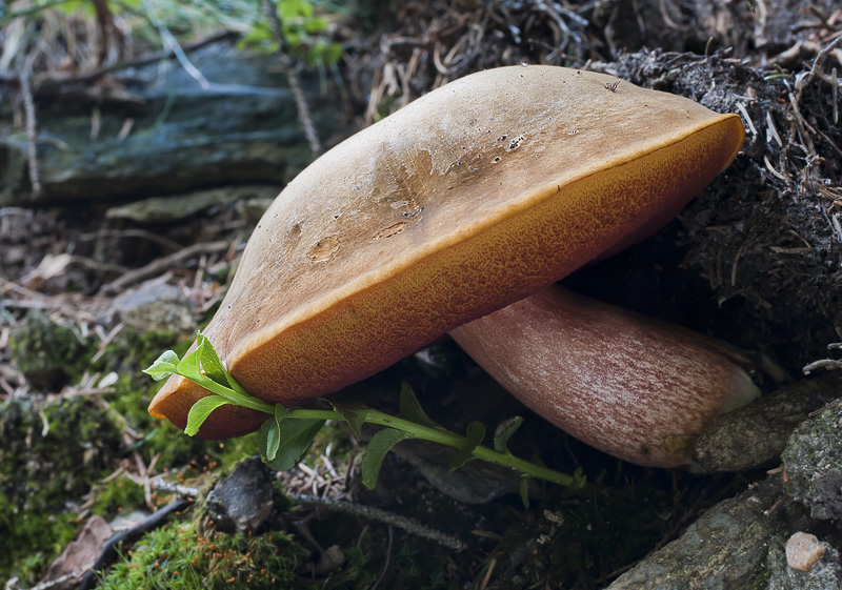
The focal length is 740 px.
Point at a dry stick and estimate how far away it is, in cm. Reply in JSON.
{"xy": [380, 517], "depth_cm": 18.1}
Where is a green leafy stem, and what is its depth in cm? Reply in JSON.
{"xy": [314, 418], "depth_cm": 15.9}
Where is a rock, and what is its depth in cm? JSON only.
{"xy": [720, 544], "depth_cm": 14.5}
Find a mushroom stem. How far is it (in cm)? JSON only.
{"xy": [610, 372], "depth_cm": 16.5}
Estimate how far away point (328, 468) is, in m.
0.204
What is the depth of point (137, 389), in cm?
23.9
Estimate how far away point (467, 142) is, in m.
0.147
